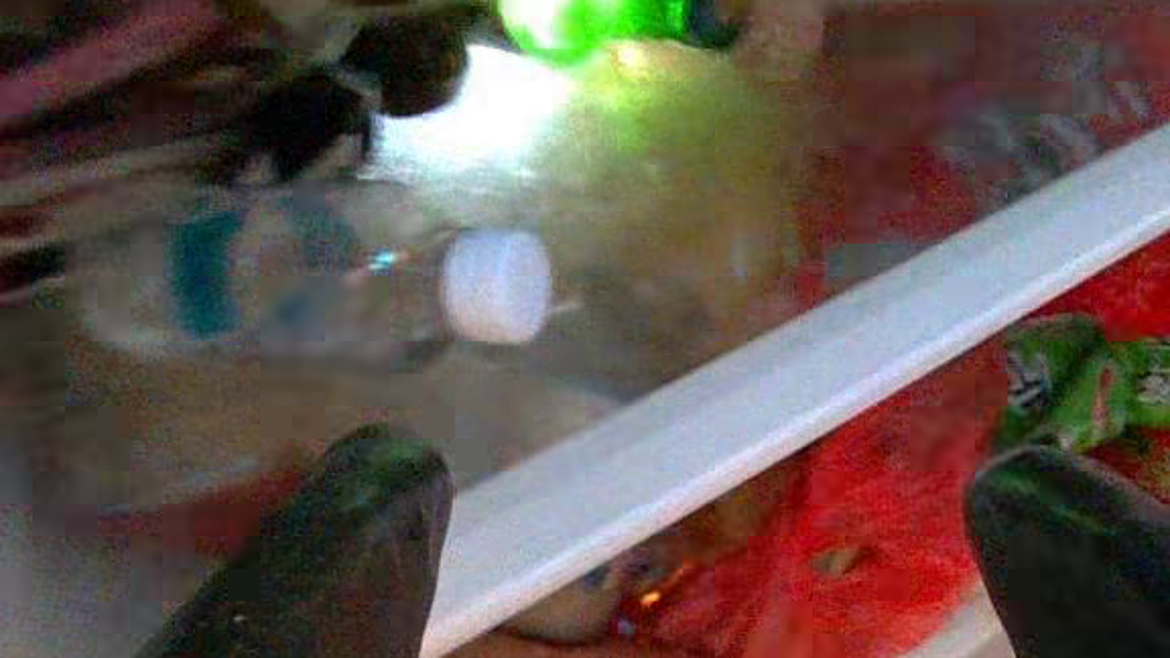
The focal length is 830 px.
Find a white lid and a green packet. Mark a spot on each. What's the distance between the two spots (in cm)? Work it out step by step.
White lid: pixel (494, 267), depth: about 20.9 cm
Green packet: pixel (1085, 386), depth: about 34.9 cm
Difference across the image: about 22.4 cm
Depth difference = 34.9 - 20.9 = 14.0 cm
Distance = sqrt(difference across the image^2 + depth difference^2) = sqrt(22.4^2 + 14.0^2) = 26.4 cm
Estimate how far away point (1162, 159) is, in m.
0.264
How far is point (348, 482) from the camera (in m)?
0.081
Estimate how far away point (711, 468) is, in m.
0.194
